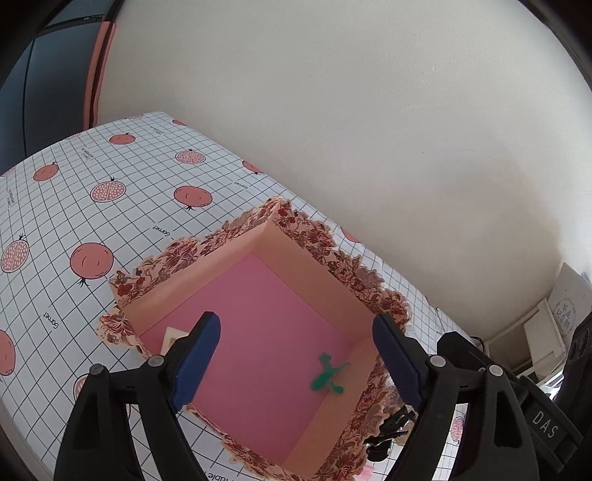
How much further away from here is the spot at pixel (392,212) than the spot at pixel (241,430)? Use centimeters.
32.8 cm.
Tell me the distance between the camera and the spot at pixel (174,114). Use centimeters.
59.9 cm.
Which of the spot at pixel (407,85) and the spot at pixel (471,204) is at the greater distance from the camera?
The spot at pixel (471,204).
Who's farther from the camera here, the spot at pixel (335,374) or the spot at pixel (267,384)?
The spot at pixel (335,374).
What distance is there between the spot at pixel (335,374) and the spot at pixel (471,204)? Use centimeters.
48.0 cm.
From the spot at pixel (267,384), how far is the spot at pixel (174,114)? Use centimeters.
83.0 cm.
